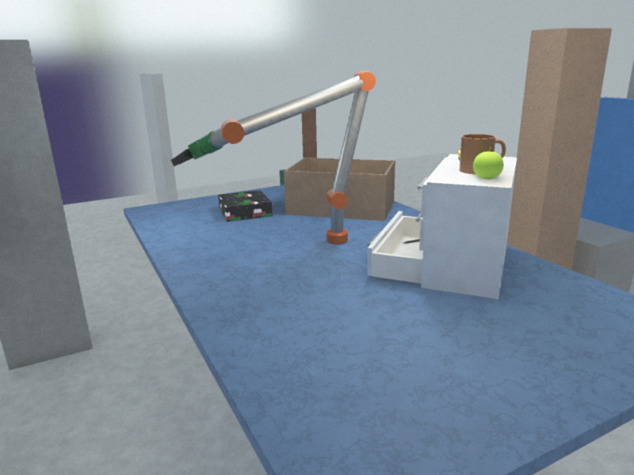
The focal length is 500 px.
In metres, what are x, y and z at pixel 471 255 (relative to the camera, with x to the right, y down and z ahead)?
(0.374, 0.043, 1.200)

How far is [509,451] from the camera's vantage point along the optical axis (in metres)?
0.749

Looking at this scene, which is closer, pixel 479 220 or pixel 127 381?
pixel 479 220

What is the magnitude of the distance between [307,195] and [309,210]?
0.192ft

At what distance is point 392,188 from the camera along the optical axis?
195.1 centimetres

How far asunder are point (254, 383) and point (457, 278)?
586mm

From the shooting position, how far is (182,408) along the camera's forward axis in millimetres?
2260

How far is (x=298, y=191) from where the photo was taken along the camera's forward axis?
185.0 cm

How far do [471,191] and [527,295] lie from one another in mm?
306

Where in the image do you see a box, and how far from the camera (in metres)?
(245, 206), 1.831 metres

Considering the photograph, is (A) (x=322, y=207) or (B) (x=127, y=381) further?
(B) (x=127, y=381)

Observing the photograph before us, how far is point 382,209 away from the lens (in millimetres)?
1785

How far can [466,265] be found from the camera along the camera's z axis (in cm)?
121.3

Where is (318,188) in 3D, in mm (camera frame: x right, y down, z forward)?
(4, -180, 1825)

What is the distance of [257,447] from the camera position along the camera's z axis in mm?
776

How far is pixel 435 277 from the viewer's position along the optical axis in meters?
1.255

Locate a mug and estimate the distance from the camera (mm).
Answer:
[476, 149], 1223 mm

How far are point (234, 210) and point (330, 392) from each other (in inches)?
41.66

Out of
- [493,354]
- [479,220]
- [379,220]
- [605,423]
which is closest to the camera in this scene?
[605,423]
